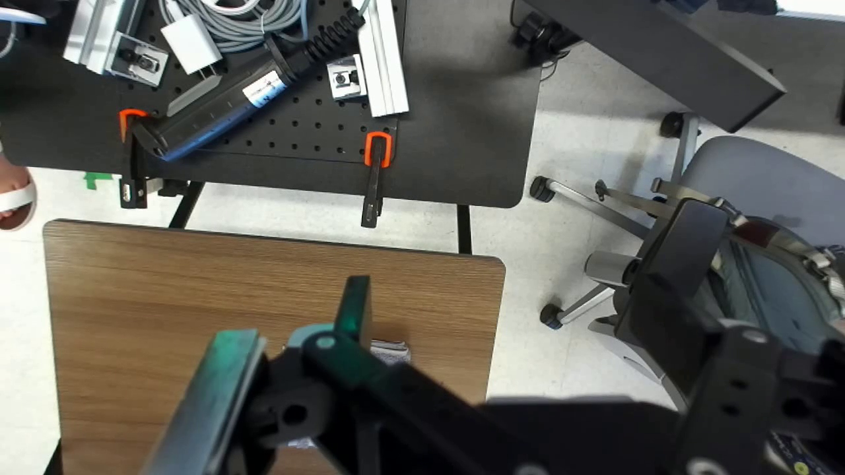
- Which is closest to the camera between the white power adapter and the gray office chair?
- The white power adapter
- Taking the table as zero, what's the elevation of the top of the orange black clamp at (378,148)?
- 7 centimetres
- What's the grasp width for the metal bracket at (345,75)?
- 4 centimetres
